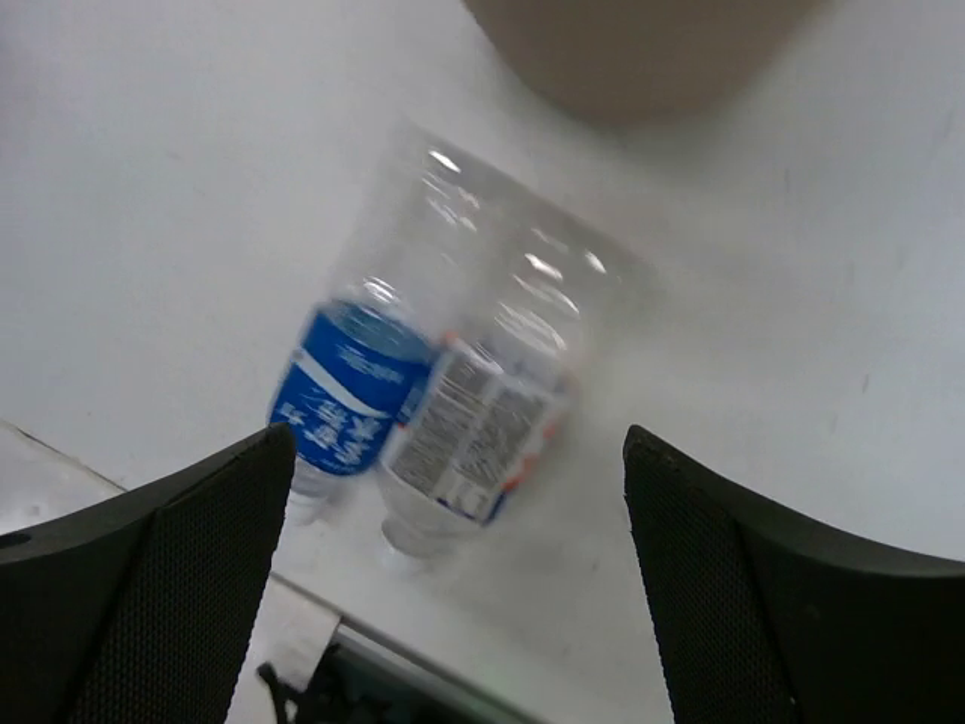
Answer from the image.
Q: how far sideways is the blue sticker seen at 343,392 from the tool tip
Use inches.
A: Left by 2.3 in
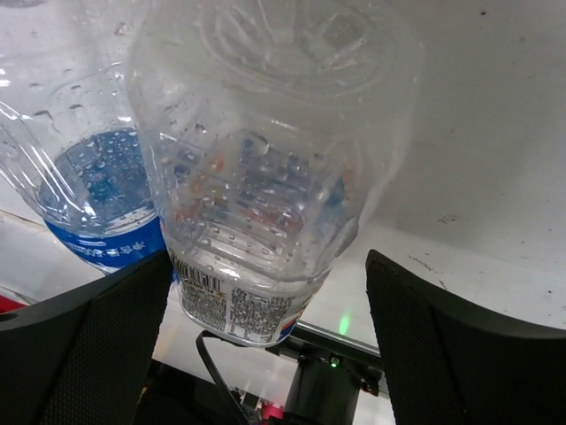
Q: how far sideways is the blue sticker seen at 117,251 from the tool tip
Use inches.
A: Left by 2.5 in
